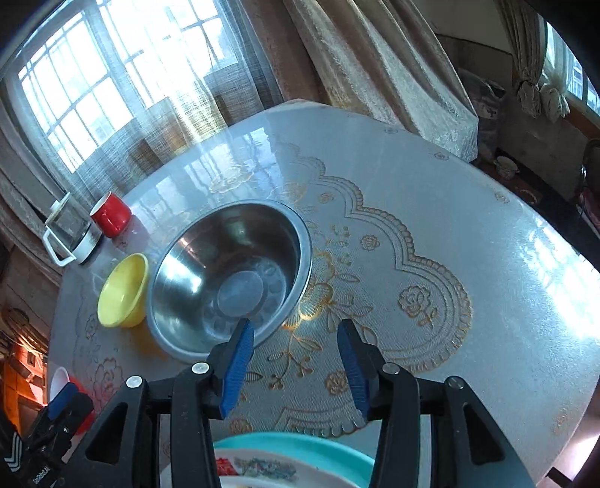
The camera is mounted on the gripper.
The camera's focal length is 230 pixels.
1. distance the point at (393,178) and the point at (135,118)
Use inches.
40.6 inches
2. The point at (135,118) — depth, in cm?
66.6 centimeters
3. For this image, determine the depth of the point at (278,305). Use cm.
22.0 centimeters
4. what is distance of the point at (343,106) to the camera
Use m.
0.696 meters
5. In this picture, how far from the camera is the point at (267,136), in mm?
471 millimeters
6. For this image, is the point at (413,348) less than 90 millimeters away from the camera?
No
